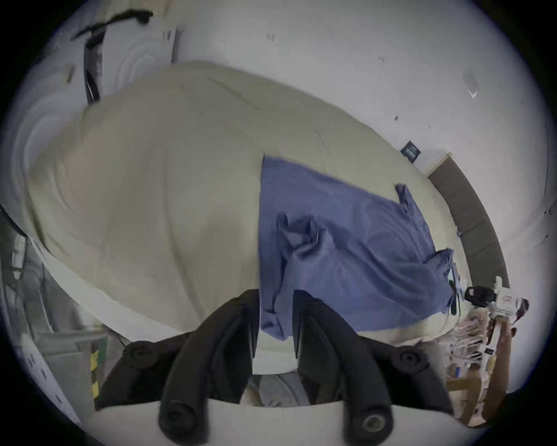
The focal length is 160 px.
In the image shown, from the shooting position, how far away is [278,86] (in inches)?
25.19

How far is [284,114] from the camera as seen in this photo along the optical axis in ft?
1.44

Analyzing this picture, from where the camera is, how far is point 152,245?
0.543 feet

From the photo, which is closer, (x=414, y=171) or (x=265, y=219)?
(x=265, y=219)

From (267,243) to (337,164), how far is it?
0.976ft

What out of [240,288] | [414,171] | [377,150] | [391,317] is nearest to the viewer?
[240,288]

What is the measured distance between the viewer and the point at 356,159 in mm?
458

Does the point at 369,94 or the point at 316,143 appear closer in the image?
the point at 316,143

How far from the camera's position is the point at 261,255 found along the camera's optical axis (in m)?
0.21

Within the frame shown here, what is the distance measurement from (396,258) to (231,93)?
26.09 inches

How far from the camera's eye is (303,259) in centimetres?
21.3

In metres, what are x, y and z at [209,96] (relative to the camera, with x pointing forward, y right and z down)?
(0.366, -0.206, -0.380)

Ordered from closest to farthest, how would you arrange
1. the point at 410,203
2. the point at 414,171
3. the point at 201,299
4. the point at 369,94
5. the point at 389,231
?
the point at 201,299 → the point at 389,231 → the point at 410,203 → the point at 369,94 → the point at 414,171

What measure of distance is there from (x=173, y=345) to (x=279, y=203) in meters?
0.23

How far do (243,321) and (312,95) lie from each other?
1.06 m

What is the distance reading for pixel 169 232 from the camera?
0.18 meters

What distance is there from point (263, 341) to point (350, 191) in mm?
334

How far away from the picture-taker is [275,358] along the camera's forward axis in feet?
0.55

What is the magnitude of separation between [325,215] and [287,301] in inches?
6.31

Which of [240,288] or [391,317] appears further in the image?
[391,317]

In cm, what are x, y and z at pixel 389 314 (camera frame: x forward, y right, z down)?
(22.8, 20.3, 16.6)

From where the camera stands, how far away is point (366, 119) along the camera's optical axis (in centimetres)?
88.0

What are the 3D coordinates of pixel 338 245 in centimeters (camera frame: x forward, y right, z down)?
(25.9, 9.8, 3.5)
